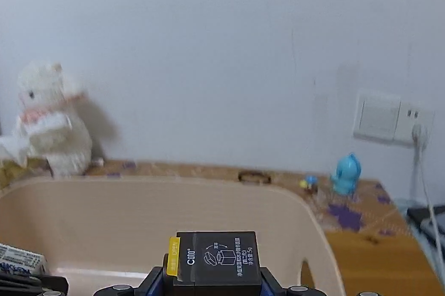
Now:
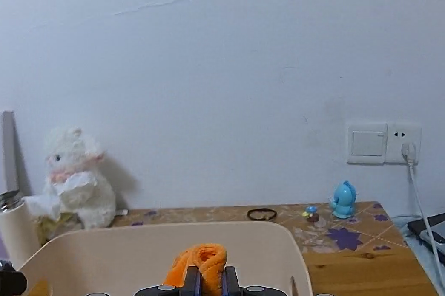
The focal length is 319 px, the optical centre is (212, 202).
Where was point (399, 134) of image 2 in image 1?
[412, 113]
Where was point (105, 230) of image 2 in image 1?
[76, 181]
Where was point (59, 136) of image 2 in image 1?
[36, 71]
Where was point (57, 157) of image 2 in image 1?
[30, 94]
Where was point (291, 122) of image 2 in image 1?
[299, 82]
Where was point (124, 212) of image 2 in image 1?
[100, 162]
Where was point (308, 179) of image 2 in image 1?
[308, 146]
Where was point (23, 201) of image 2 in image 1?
out of view
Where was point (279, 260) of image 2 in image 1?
[286, 236]
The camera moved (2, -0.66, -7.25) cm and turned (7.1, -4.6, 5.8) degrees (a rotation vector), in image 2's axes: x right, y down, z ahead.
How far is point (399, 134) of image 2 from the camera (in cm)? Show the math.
Same point in image 1: (412, 113)
Lens distortion: too large to triangulate
Estimated depth ~ 56.6 cm
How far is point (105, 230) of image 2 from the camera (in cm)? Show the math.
Same point in image 1: (76, 181)
Lens distortion: too large to triangulate
Estimated depth ~ 37.6 cm
